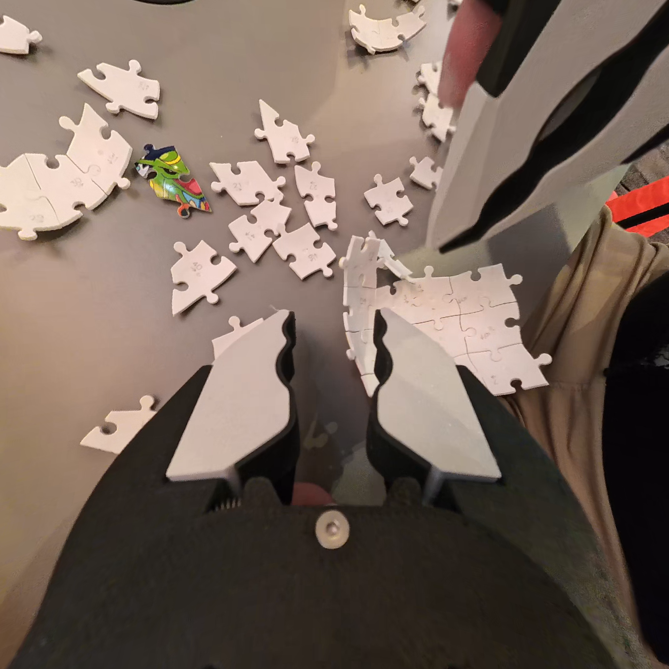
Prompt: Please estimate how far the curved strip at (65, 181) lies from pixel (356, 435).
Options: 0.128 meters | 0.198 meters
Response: 0.198 meters

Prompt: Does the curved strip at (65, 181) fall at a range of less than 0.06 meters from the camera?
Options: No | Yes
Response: No

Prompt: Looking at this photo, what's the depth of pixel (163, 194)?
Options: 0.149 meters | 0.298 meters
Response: 0.149 meters

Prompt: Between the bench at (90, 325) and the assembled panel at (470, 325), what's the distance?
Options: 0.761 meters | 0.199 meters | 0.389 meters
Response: 0.199 meters

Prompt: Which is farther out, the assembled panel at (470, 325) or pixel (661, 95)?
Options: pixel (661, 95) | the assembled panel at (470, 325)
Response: the assembled panel at (470, 325)

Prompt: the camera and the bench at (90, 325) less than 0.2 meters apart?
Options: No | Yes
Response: Yes

